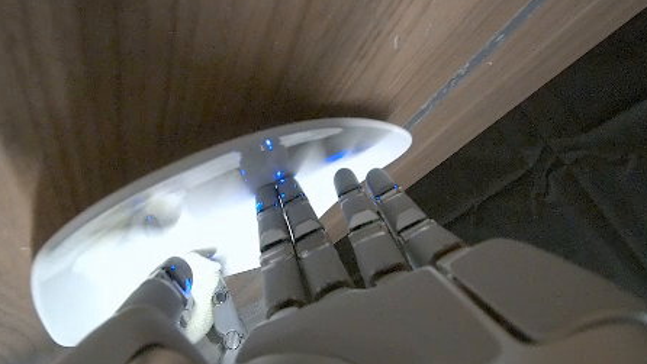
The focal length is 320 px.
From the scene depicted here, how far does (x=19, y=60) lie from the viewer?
0.191 ft

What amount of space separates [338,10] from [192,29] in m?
0.04

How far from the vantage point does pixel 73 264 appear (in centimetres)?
10.4

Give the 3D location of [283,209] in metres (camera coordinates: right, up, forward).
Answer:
(-0.016, -0.010, 0.121)

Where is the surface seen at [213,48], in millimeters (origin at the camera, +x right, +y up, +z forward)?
(-28, 31, 82)

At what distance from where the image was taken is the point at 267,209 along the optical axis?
120 mm

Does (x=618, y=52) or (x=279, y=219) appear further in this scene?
(x=618, y=52)

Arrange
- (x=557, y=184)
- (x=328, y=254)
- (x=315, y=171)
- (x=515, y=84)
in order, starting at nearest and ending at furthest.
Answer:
1. (x=328, y=254)
2. (x=315, y=171)
3. (x=515, y=84)
4. (x=557, y=184)

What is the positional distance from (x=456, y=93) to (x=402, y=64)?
78 mm

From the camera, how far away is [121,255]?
0.12 meters

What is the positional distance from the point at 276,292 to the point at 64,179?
70 mm

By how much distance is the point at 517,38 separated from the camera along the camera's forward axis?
0.19m

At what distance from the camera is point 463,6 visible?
0.13 m

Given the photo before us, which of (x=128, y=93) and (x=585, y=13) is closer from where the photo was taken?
(x=128, y=93)

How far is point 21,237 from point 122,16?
0.08 metres

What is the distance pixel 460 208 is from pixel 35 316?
1.775ft

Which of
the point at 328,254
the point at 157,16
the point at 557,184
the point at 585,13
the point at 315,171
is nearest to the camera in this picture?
the point at 157,16

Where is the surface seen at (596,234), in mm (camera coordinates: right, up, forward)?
(327, -61, 426)

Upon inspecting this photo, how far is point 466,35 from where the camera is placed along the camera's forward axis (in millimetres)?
154

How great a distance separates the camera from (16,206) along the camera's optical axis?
0.281 ft

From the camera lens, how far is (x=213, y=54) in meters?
0.08

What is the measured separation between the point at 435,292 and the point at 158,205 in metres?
0.09

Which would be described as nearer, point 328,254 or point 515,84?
point 328,254
